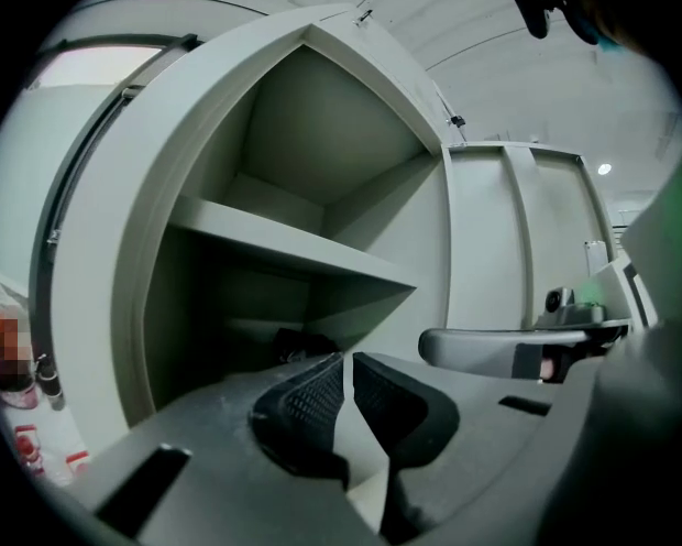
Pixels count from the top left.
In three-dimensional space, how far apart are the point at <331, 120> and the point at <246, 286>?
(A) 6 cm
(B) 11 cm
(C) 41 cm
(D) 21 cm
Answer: C
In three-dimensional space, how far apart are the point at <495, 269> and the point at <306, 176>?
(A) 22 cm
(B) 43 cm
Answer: B
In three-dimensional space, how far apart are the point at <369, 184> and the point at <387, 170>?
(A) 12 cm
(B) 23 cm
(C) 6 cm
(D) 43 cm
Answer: C
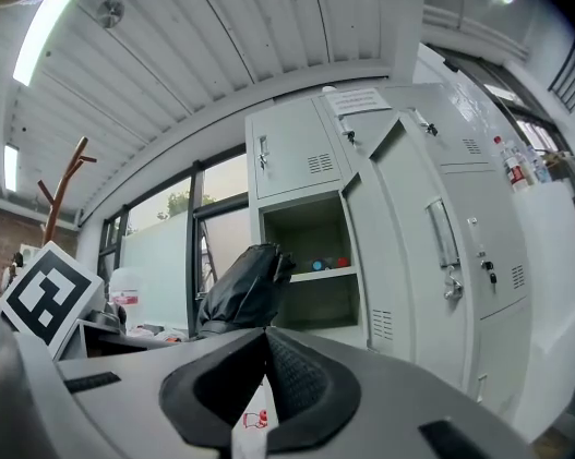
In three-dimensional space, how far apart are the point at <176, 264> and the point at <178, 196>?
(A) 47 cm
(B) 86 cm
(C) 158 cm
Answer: B
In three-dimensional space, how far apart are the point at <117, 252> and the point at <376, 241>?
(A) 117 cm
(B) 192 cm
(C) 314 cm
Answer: C
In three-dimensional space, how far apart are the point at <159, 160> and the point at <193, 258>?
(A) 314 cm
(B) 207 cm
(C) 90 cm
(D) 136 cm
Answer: D
